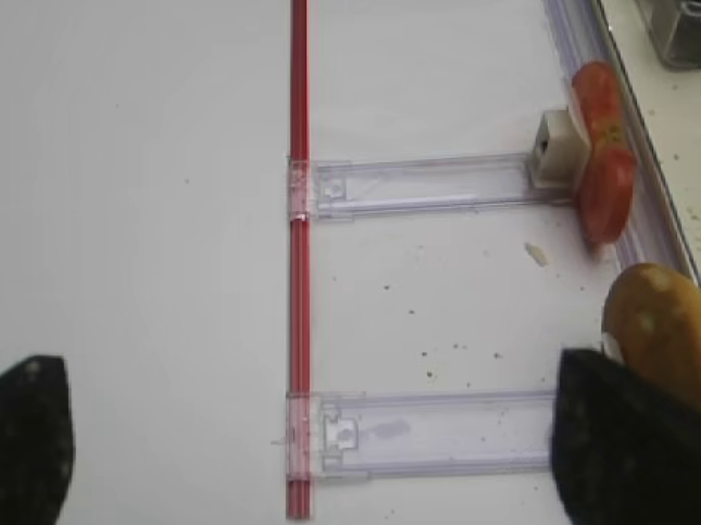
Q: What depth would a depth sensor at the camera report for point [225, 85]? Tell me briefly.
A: The depth is 454mm.
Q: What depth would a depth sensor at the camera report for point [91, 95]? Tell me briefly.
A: The depth is 456mm.
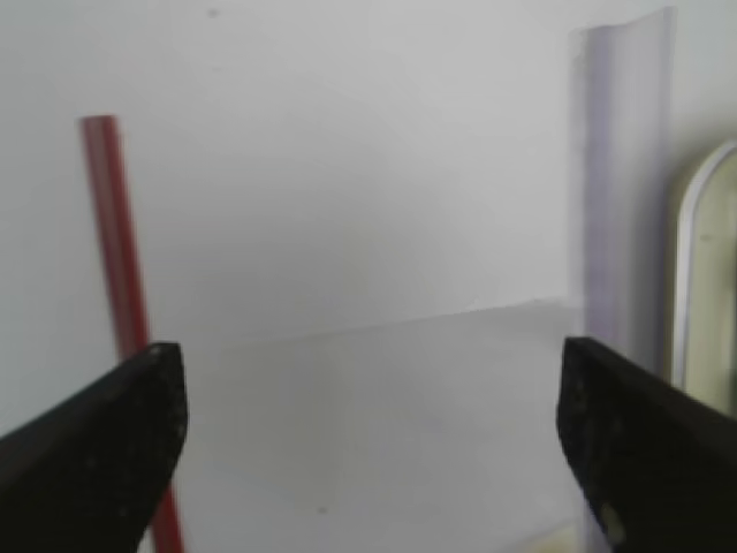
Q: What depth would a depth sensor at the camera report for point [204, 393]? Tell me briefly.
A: The depth is 205mm.
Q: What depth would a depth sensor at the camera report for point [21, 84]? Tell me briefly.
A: The depth is 180mm.
